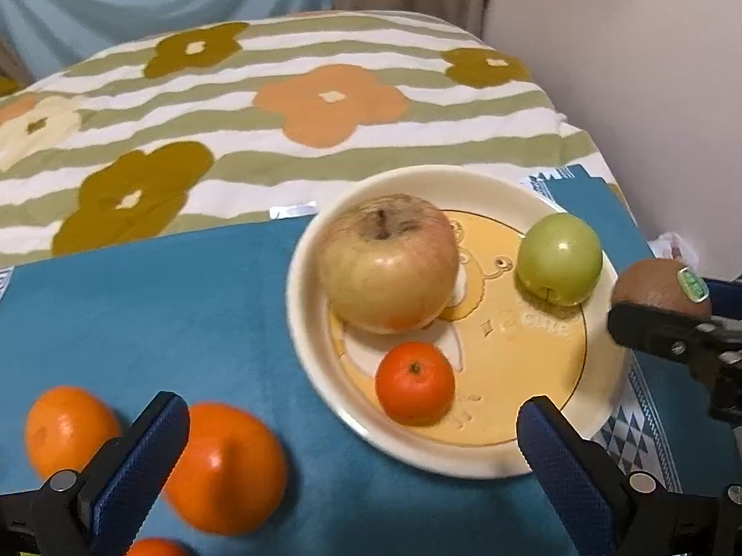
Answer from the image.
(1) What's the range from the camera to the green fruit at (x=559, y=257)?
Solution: About 20.5 cm.
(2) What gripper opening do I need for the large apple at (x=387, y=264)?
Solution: About 6.9 cm.
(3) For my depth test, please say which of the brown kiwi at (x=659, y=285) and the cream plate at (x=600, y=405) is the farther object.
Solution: The cream plate.
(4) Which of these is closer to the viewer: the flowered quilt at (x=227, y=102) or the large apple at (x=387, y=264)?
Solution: The large apple.
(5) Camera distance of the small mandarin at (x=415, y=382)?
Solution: About 17.5 cm.
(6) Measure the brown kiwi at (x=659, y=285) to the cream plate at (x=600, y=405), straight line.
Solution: About 7.1 cm.
